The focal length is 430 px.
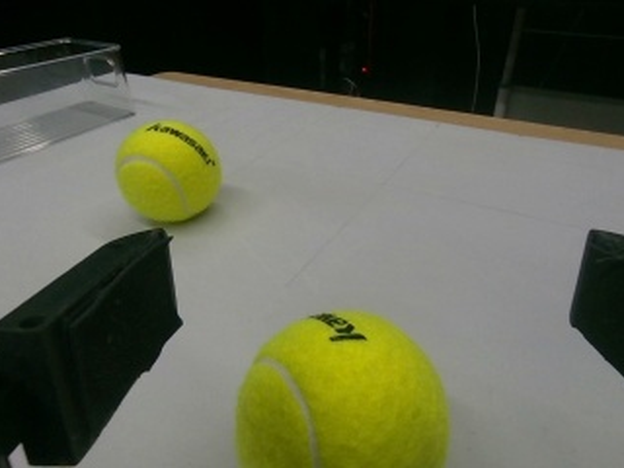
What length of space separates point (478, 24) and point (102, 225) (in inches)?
61.68

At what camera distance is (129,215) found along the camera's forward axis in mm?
308

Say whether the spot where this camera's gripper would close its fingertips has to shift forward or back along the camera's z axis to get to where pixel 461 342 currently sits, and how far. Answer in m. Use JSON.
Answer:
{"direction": "forward", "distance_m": 0.083}

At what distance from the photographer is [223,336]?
20.7cm

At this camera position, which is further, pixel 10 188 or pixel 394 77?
pixel 394 77

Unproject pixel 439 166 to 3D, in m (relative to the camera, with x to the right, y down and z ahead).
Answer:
(0.108, -0.056, 0.350)

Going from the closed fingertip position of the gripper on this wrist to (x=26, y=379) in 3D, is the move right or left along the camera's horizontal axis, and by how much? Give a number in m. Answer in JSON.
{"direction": "left", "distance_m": 0.055}

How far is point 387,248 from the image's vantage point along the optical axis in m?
0.258

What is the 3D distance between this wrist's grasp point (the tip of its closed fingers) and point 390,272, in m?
0.133

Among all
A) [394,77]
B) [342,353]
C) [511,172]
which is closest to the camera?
[342,353]

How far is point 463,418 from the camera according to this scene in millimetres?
163

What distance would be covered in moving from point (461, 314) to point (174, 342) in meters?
0.141

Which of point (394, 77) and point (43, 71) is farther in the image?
point (394, 77)

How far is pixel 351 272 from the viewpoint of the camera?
0.243 metres

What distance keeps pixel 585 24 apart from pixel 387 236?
146.9 centimetres

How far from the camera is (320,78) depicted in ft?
5.160

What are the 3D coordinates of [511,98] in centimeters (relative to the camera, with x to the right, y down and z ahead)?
(73.7, -49.9, 151.2)

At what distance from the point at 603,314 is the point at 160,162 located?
23.9 cm

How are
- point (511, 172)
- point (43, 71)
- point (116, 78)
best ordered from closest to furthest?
point (511, 172)
point (43, 71)
point (116, 78)

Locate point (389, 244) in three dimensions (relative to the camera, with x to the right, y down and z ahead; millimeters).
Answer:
(48, 7, 262)

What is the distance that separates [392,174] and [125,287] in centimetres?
28.9

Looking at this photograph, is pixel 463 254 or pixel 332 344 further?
pixel 463 254

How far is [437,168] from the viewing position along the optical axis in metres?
0.345

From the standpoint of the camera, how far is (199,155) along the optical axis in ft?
0.882

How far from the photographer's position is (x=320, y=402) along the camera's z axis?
104 millimetres

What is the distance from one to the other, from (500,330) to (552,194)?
0.156 metres

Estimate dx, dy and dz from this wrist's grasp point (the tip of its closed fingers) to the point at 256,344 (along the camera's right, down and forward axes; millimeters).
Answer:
(-42, 46, 91)
